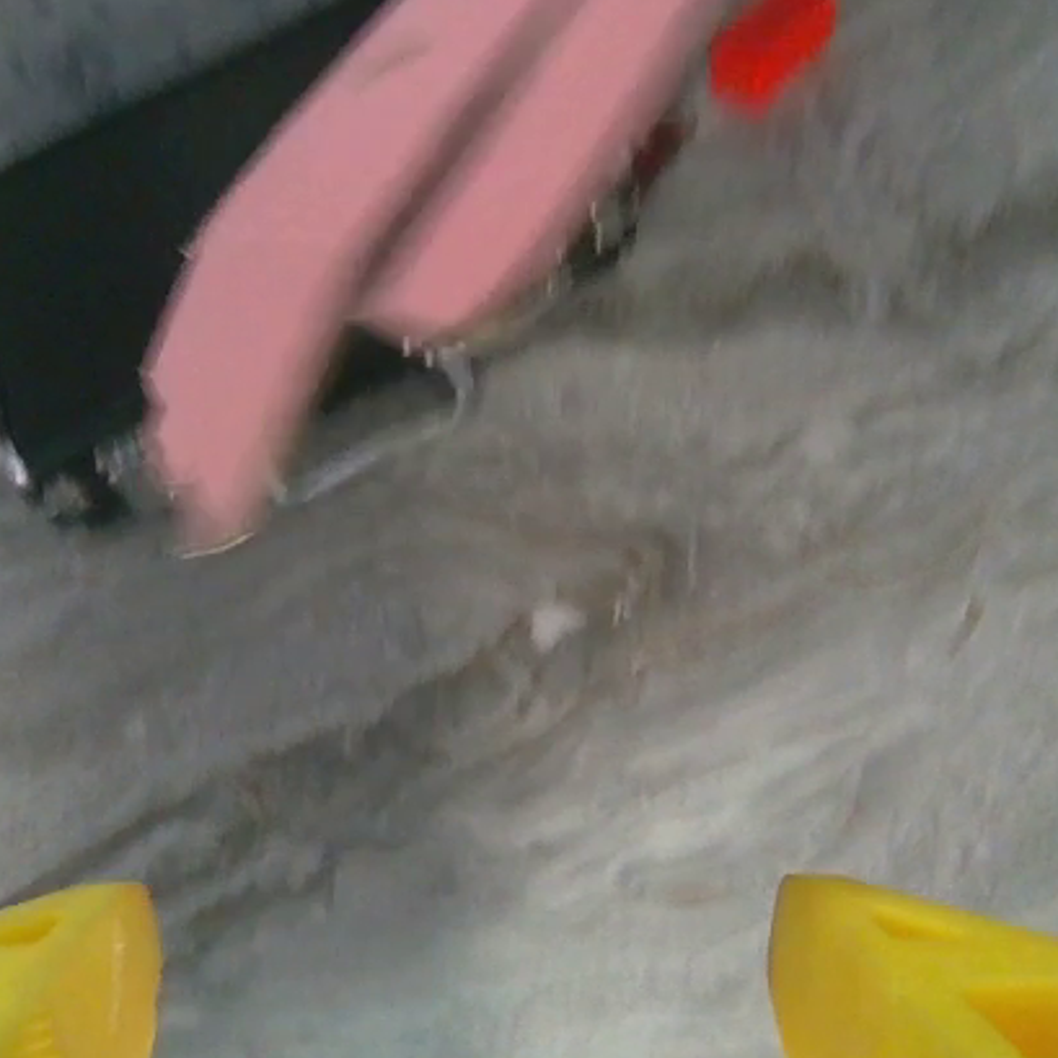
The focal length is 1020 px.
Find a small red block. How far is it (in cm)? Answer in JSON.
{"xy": [785, 29], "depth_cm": 47.8}
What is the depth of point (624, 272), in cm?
47.1
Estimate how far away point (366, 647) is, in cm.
41.5
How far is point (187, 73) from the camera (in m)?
0.514
